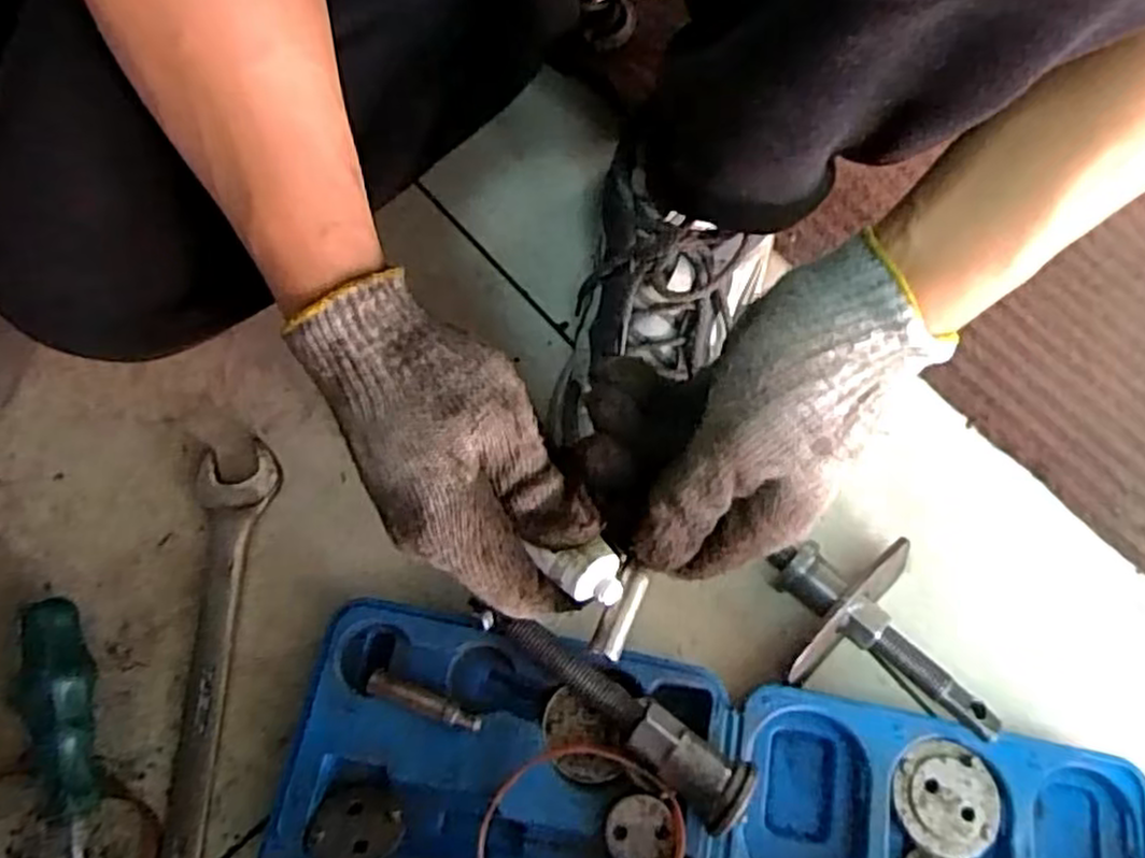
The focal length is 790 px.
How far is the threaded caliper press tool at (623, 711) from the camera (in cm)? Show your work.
Edges: (492, 612), (729, 829)
Actual size across the line of sight ~ 15.1 cm
Apparent size = sqrt((729 - 492)**2 + (829 - 612)**2) = 321 px
Depth = focal length * actual size / apparent size = 790 * 15.1 / 321 = 37.2 cm
